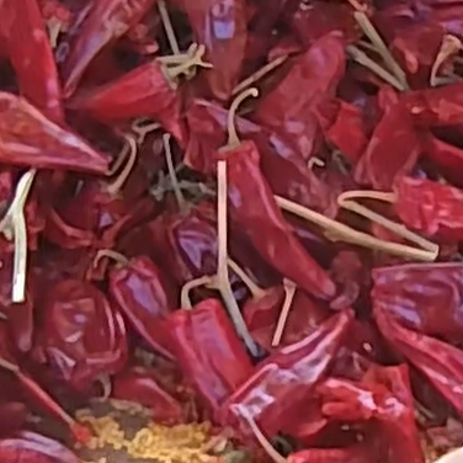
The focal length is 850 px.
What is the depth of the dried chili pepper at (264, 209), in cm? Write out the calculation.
Edge pixels: (230, 108), (329, 301)
Actual size: about 11.2 cm
Size in pixels = sqrt((329 - 230)^2 + (301 - 108)^2) = 217 px
Distance = focal length * actual size / size in pixels = 850 * 11.2 / 217 = 43.9 cm
